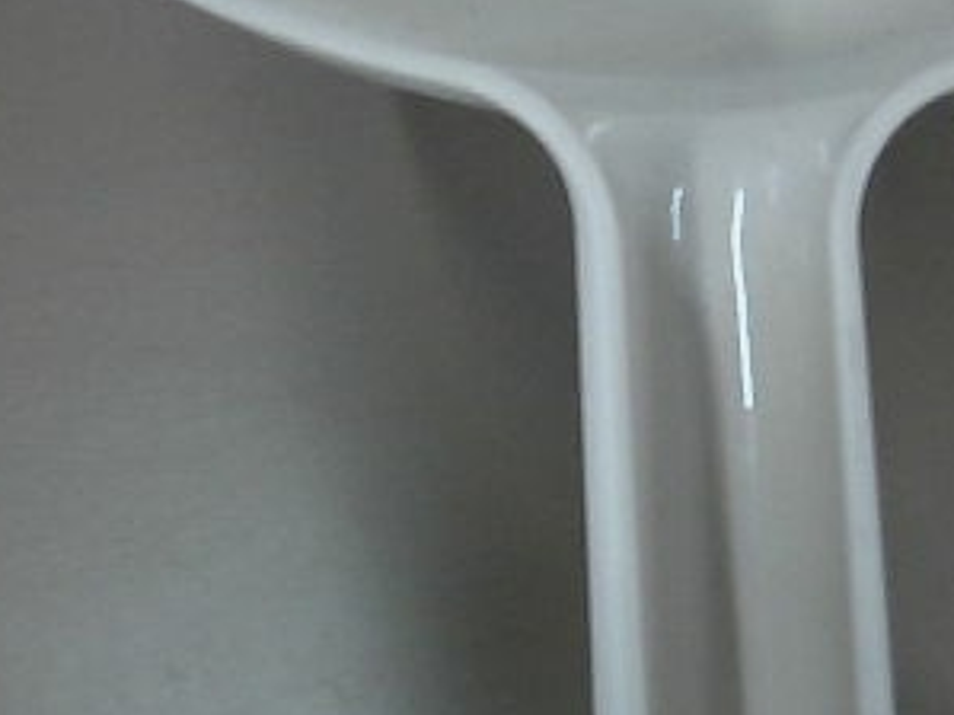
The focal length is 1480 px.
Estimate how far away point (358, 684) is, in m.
0.308
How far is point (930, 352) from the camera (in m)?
0.301
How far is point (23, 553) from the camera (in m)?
0.308
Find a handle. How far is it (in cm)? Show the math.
Pixel: (741, 691)
Edges: (591, 622), (881, 604)
Apparent size = sqrt((881 - 591)**2 + (622 - 604)**2) = 291 px
Physical size ~ 2.9 cm
Distance from the camera = focal length * physical size / apparent size = 1480 * 2.9 / 291 = 14.7 cm
